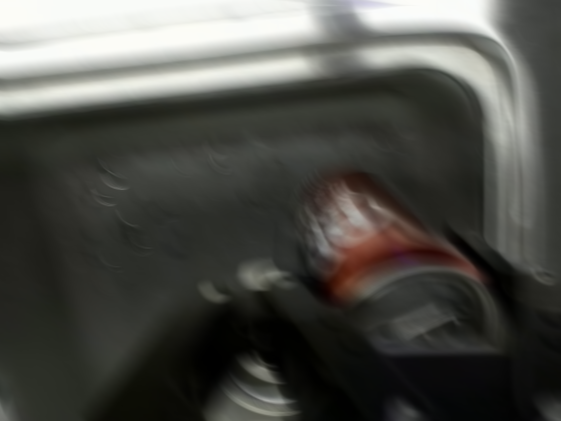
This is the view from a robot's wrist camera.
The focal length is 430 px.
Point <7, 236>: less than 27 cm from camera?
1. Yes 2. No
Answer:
2. No
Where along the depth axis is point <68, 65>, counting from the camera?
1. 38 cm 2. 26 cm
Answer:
2. 26 cm
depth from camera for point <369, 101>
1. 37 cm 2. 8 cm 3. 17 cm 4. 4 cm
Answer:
1. 37 cm
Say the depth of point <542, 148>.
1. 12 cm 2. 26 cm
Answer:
2. 26 cm
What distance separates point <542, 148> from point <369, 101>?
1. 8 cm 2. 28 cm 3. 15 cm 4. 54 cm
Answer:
3. 15 cm
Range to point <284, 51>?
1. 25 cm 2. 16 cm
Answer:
1. 25 cm
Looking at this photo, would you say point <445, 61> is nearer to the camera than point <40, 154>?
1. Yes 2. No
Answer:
1. Yes
